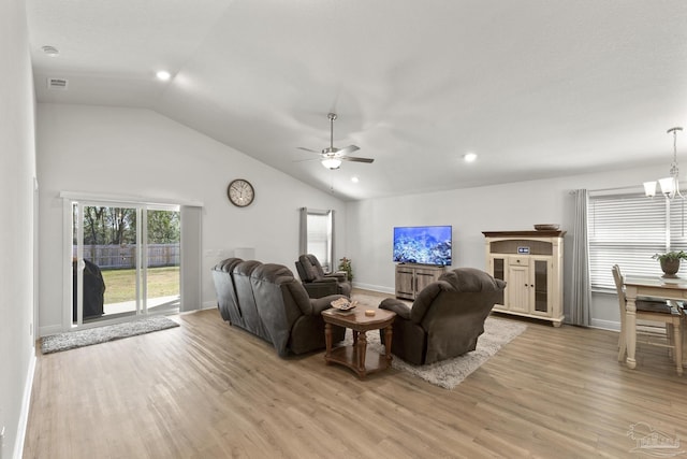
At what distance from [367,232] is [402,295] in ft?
6.58

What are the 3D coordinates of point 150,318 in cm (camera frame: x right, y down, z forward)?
(-325, 150, 543)

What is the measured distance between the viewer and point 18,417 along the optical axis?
220cm

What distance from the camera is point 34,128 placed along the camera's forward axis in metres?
4.23

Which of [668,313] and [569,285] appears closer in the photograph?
[668,313]

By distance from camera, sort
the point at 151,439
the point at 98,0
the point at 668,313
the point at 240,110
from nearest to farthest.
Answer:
the point at 151,439, the point at 98,0, the point at 668,313, the point at 240,110

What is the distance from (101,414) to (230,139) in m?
4.83

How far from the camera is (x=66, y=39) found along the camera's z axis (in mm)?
3217

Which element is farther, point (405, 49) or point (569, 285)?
point (569, 285)

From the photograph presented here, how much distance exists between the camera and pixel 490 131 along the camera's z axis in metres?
4.35

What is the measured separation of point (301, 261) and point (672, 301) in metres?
5.39

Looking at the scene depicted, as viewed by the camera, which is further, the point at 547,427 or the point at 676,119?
the point at 676,119

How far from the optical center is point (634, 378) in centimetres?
321

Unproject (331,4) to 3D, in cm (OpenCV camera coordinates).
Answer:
(-10, -190, 273)

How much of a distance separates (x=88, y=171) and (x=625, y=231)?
8.27 metres

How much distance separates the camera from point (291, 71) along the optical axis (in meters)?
3.79

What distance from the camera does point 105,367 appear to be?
11.5 feet

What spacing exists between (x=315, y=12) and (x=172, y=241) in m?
4.76

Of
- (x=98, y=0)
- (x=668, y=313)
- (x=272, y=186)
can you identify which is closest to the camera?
(x=98, y=0)

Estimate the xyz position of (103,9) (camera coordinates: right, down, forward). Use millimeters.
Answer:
(-2096, -1923, 2816)

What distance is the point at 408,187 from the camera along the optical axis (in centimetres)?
702

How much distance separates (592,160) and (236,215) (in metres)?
6.18

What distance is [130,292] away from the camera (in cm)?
542
